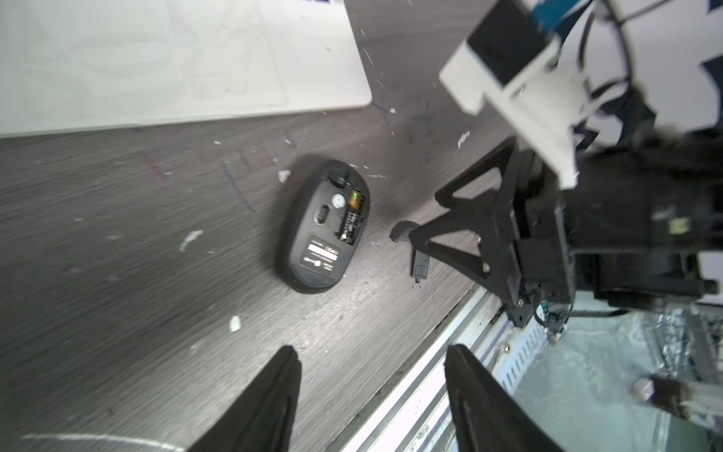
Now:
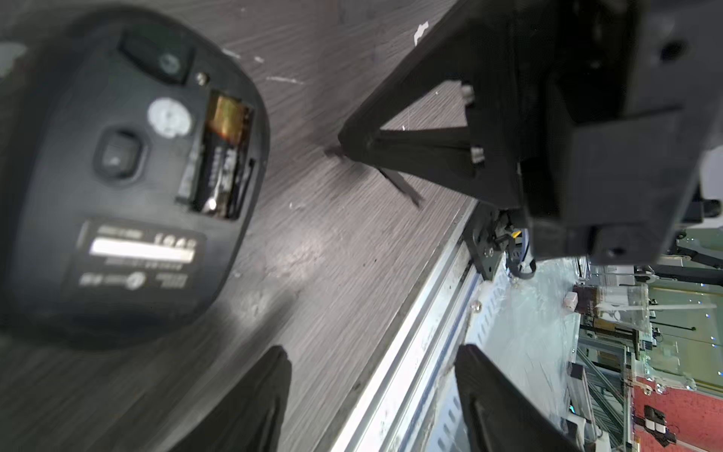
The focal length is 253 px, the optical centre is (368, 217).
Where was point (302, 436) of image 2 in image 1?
[364, 385]
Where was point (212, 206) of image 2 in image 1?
[344, 237]
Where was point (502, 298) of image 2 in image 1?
[537, 351]
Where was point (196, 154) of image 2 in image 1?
[343, 215]
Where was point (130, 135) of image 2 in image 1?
[326, 207]
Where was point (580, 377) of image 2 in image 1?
out of view
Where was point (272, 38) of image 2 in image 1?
[372, 156]
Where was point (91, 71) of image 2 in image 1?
[320, 186]
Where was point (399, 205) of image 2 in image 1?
hidden
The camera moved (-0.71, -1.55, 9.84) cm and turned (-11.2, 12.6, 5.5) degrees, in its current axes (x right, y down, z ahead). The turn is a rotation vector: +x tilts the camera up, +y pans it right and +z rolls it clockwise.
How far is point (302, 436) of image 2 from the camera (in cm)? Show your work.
Same point in image 1: (364, 385)
Lens distortion: small, but non-square pixels can throw off triangulation
Depth by eye ≈ 13.1 cm
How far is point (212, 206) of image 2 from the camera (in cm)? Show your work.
Same point in image 1: (344, 237)
Lens distortion: small
Without the rotation = (344, 237) rotated by (11.2, -12.6, -5.5) degrees = (285, 192)
Parallax in x = 285 − 212 = 73 px
Pixels from centre = 285 − 368 = -83 px
Depth = (focal length × move right − pixels from centre × move ahead) / parallax = (253 × (-0.71) − (-83) × 9.84) / 73 = (-179.63 − (-816.72)) / 73 = 637.09 / 73 = 8.7 cm
